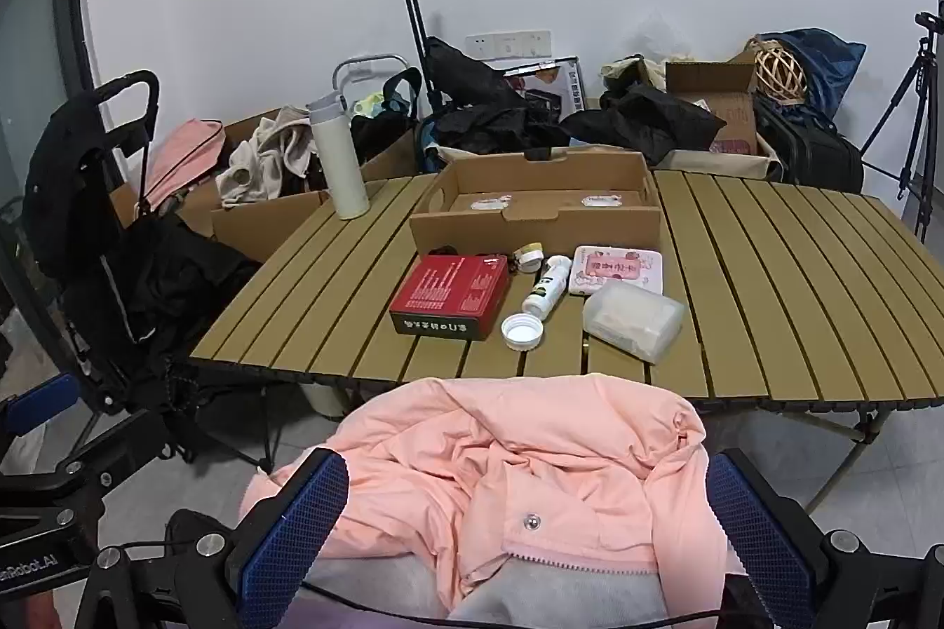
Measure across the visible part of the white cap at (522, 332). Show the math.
True size ≈ 4.2 cm
Opposite edges: (501, 332), (543, 332)
Size in the image = 543 - 501 = 42 px
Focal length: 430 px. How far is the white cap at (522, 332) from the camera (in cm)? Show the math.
Depth = focal length · true size / size in the image = 430 · 4.2 / 42 = 43.0 cm
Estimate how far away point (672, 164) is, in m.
0.753
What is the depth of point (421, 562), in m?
0.280
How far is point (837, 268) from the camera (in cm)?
48.4
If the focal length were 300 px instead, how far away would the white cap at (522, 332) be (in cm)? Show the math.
Depth = focal length · true size / size in the image = 300 · 4.2 / 42 = 30.0 cm
